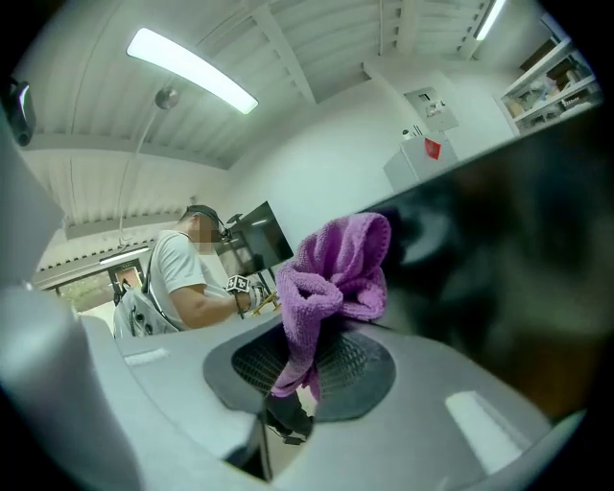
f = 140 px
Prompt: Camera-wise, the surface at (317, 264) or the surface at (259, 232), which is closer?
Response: The surface at (317, 264) is closest.

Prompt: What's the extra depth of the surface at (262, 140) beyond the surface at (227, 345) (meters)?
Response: My estimate is 1.67m.

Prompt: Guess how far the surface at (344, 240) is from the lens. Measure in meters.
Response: Maybe 0.10m.

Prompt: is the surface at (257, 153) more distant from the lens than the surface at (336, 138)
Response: Yes

